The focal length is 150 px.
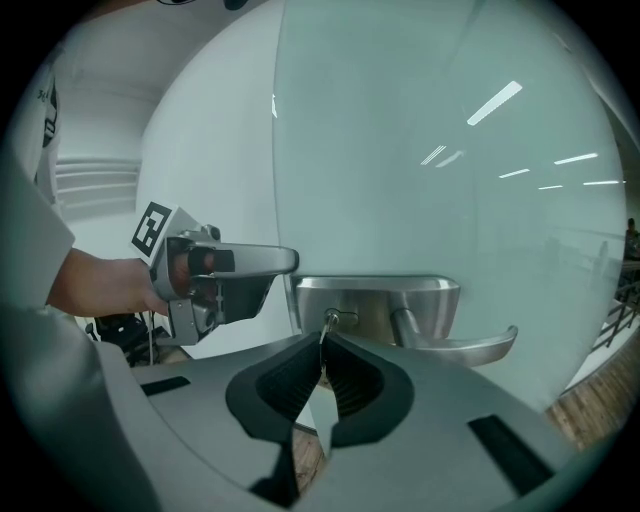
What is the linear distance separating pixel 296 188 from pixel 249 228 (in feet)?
0.266

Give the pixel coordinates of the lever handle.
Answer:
(461, 347)

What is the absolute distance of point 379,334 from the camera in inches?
5.40

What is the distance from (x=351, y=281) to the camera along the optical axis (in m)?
0.143

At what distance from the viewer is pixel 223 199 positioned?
0.188 m

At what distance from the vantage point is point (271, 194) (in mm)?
164

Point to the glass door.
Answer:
(450, 150)

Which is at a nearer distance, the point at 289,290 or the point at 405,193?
the point at 405,193

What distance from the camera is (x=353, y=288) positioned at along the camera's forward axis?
14.0cm

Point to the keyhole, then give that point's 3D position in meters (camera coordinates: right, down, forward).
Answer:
(340,322), at (0.019, 0.068, 0.147)

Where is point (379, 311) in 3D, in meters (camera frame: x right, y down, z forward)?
(0.055, 0.052, 0.134)

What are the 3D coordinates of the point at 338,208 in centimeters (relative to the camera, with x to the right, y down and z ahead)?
(1.6, -4.8, 14.4)

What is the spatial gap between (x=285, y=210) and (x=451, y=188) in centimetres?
17.4

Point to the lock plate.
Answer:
(378, 301)

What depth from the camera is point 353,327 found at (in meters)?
0.143

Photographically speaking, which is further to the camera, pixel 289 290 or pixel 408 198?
pixel 289 290

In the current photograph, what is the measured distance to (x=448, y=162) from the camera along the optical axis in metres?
0.109

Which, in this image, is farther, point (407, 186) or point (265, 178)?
point (265, 178)

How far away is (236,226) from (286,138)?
0.128 metres

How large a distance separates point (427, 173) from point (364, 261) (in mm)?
108

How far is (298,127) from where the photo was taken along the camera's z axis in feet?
0.452
